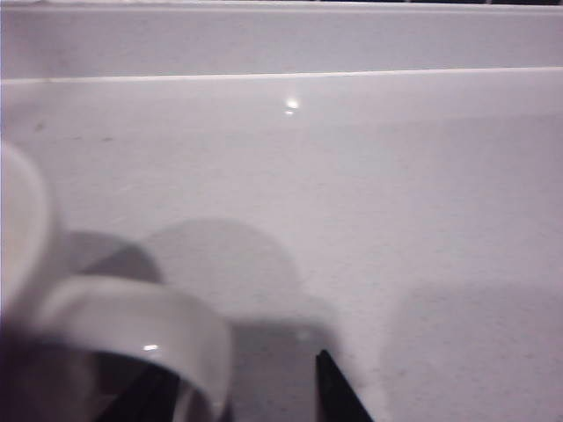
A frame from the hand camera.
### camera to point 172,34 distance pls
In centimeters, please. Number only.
30.1

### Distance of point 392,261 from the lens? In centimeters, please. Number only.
20.0

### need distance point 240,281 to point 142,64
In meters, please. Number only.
0.214

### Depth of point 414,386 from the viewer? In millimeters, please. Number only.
154

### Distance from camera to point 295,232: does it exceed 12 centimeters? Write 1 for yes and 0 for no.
1

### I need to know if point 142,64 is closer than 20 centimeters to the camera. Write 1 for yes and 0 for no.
0

